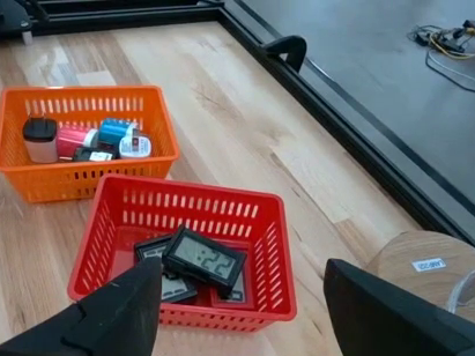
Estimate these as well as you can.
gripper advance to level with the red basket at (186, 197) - 20.9 centimeters.
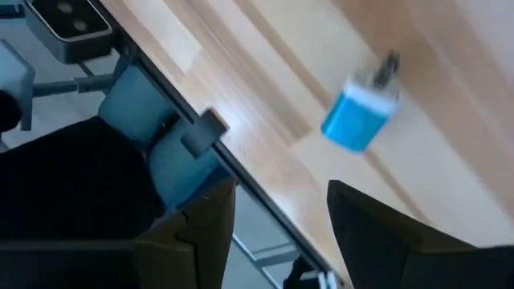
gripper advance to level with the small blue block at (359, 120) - 3.1 centimeters.
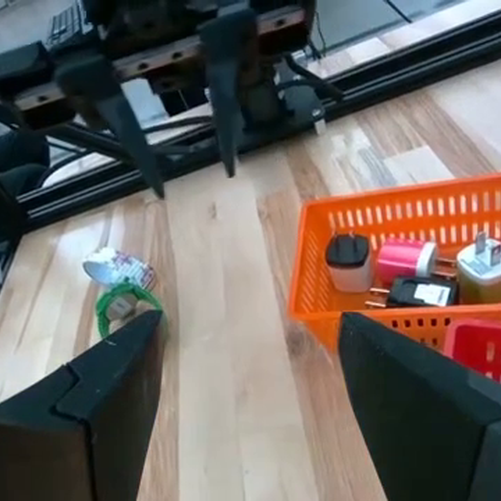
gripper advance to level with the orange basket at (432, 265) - 18.6 centimeters.
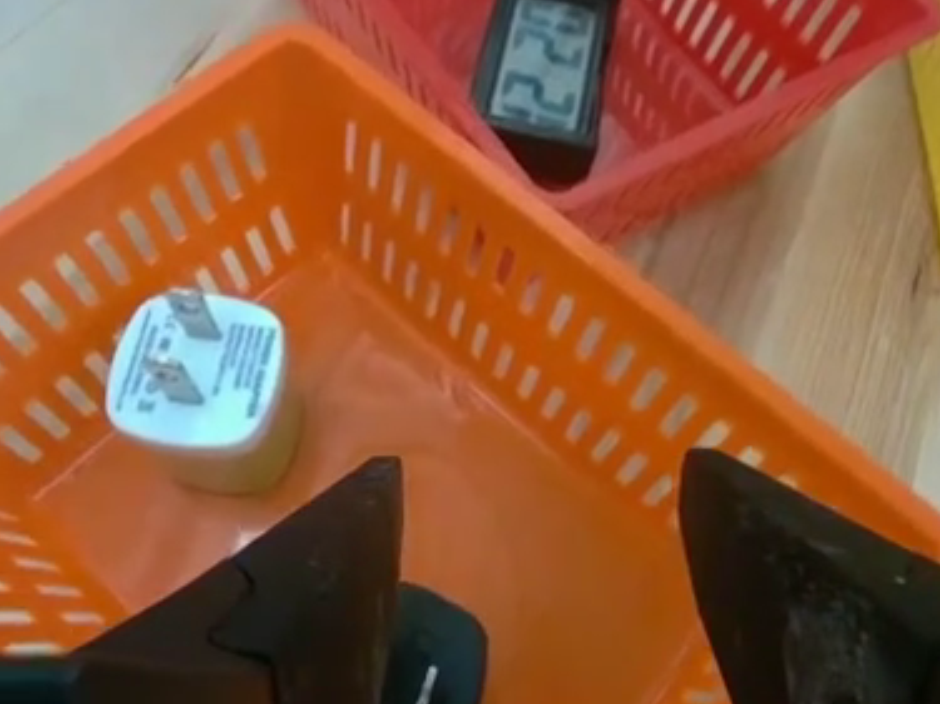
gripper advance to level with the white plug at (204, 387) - 4.1 centimeters.
